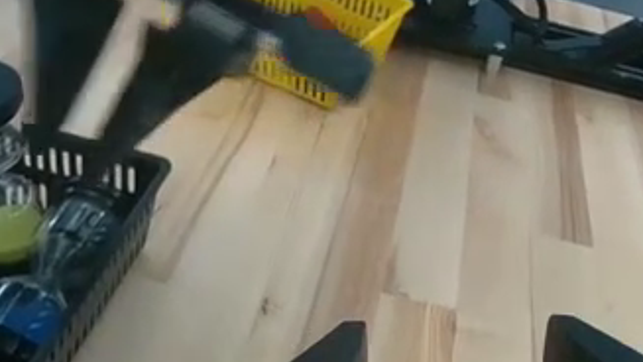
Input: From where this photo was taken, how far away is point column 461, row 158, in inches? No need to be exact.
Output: ~18 inches
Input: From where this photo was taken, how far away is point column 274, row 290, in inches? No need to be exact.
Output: ~14 inches
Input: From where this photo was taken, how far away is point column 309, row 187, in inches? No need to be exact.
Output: ~16 inches
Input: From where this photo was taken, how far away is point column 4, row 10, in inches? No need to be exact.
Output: ~21 inches
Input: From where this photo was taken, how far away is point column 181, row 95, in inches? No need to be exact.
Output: ~10 inches
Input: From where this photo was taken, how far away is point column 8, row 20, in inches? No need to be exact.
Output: ~20 inches
